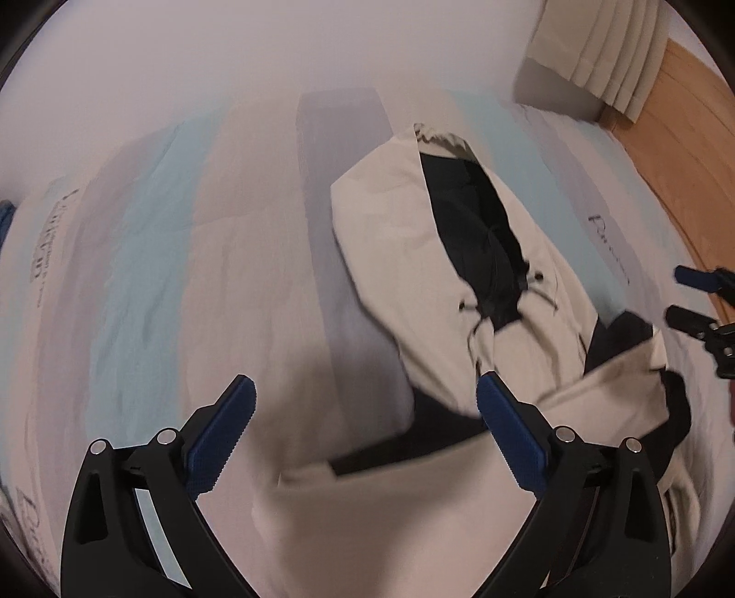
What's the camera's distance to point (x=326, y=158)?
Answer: 333 mm
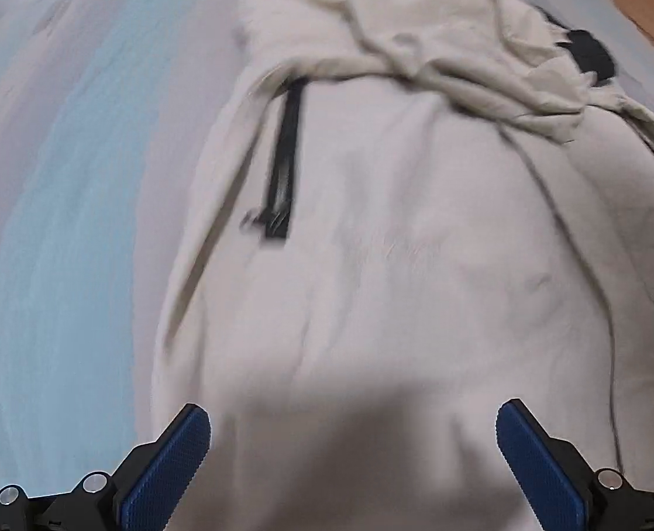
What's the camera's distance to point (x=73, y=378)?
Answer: 170 mm
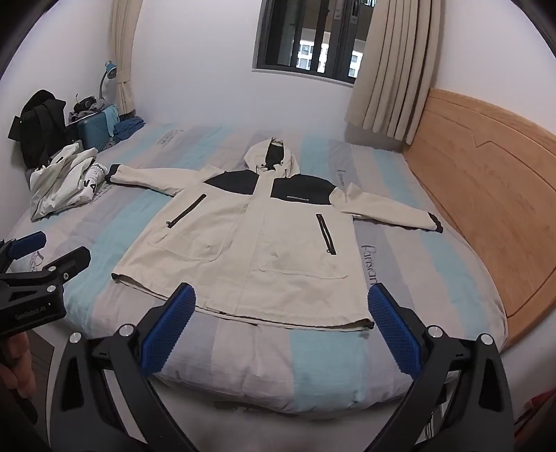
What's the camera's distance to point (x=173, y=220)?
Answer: 528 mm
